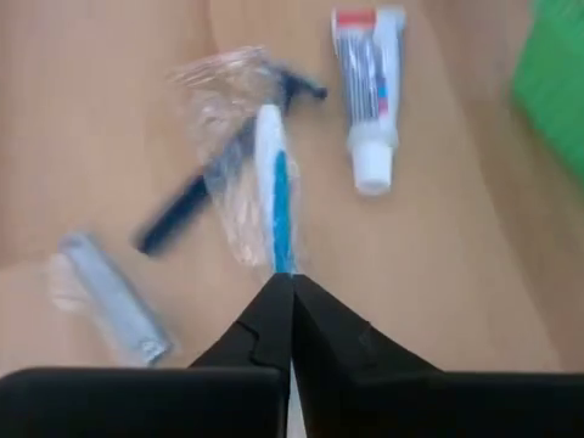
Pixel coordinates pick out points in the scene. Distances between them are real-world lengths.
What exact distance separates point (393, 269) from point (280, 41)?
13.4cm

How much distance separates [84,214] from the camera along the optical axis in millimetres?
195

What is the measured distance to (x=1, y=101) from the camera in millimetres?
217

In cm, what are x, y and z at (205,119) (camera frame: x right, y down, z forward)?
(-4.6, -5.2, 20.5)

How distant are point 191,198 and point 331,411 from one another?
145 millimetres

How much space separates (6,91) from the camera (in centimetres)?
21.9

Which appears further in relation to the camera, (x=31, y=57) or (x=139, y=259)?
(x=31, y=57)

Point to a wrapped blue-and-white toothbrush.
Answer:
[271, 192]

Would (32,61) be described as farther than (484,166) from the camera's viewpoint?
Yes

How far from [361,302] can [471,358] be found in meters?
0.05

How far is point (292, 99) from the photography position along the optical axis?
205 mm

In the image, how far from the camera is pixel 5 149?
8.21 inches

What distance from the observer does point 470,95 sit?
199mm

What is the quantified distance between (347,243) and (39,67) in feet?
0.67

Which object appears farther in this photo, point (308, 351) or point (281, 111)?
point (281, 111)

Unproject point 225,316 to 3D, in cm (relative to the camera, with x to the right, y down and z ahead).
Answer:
(-3.0, 4.4, 17.7)

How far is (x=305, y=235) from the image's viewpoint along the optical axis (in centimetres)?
18.5

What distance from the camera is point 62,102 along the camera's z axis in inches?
8.42
